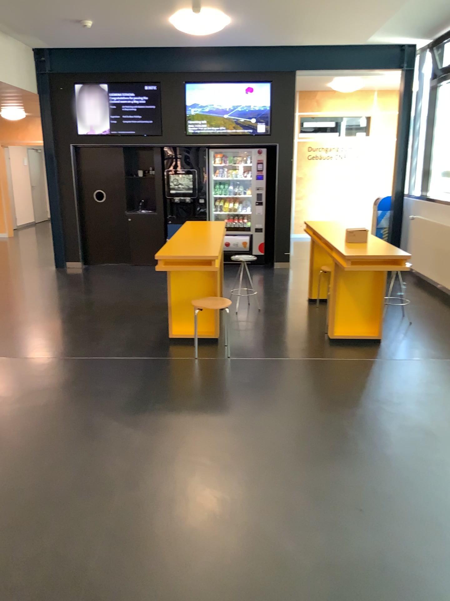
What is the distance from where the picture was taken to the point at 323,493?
8.16 feet

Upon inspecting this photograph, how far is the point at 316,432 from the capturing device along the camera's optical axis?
3.06 meters

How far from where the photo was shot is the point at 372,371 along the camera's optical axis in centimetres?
395

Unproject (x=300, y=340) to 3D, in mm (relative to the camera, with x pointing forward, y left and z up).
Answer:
(4633, -707, -432)

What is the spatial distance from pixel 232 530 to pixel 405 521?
2.63 feet

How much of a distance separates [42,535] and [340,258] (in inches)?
112

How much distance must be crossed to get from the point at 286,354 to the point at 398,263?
1.20 m

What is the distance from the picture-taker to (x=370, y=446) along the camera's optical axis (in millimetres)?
2904

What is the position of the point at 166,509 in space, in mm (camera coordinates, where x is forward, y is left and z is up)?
(2365, 274, -1022)

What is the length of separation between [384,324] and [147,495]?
10.8 ft

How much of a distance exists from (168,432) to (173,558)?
103 centimetres

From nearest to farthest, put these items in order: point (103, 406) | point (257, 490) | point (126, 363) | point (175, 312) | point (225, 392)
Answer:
point (257, 490) < point (103, 406) < point (225, 392) < point (126, 363) < point (175, 312)

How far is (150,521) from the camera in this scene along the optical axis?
2.29 metres

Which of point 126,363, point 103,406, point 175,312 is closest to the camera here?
point 103,406

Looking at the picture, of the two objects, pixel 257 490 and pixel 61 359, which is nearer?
pixel 257 490

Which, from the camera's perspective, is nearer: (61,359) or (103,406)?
(103,406)

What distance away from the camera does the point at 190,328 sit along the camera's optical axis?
464 cm

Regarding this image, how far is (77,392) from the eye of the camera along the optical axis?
11.7 feet

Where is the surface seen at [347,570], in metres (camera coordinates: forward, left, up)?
(2.02, -0.50, -1.12)

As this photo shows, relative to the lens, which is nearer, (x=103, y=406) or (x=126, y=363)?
(x=103, y=406)

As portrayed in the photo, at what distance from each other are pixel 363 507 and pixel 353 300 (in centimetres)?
237

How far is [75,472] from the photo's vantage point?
8.69ft

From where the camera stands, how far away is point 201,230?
4156mm
